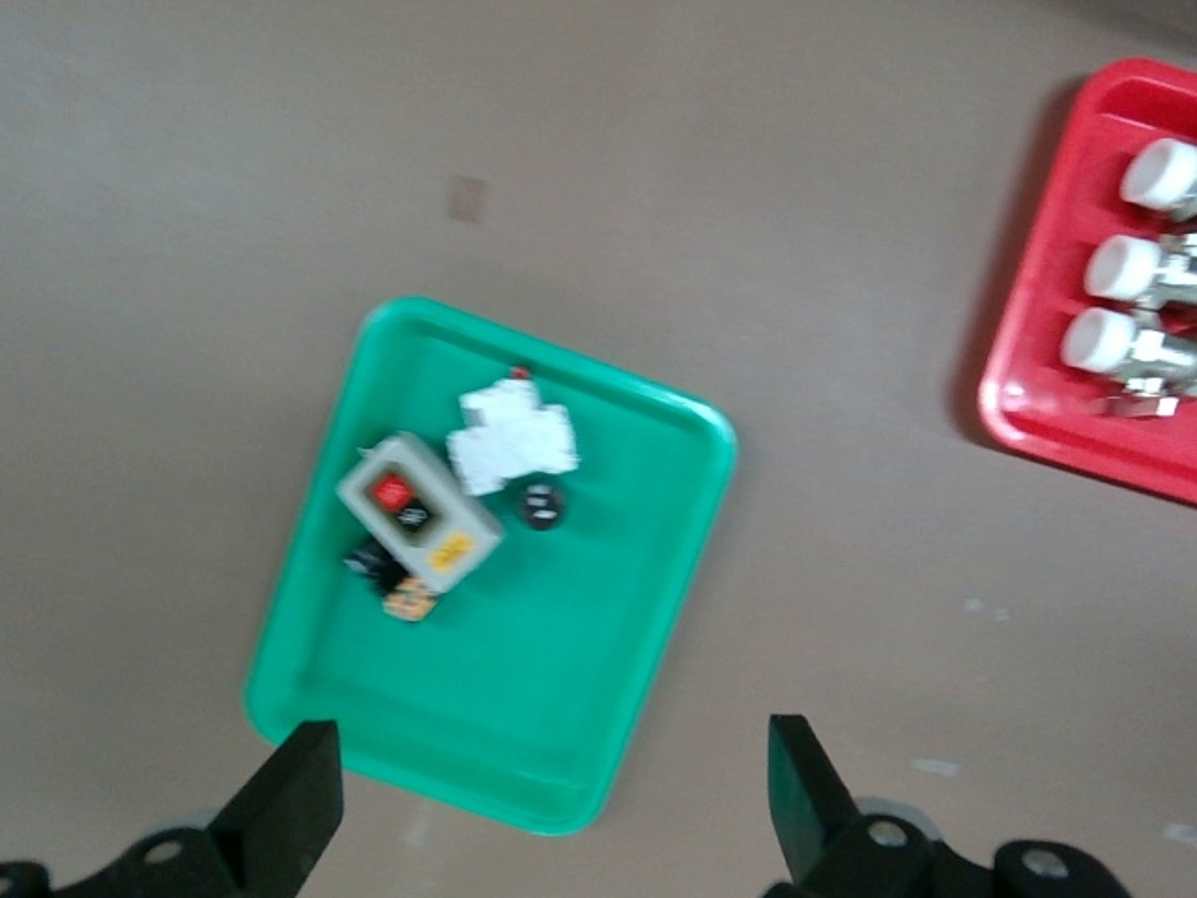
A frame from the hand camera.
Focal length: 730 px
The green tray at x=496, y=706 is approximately 26.4 cm in width.
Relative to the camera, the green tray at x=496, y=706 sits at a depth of 53.3 cm.
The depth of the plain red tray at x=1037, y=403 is 51.1 cm.
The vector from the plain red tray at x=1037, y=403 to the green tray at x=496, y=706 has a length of 44.7 cm.
